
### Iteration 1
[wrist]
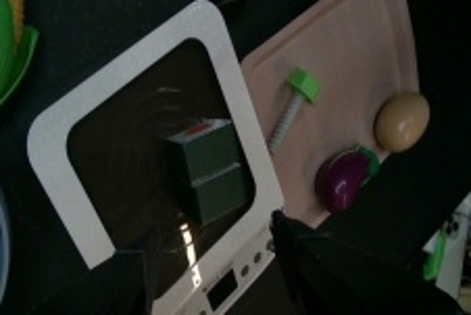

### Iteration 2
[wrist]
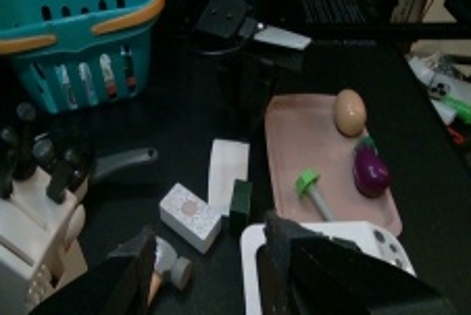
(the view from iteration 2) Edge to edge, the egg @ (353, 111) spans 1.6 inches.
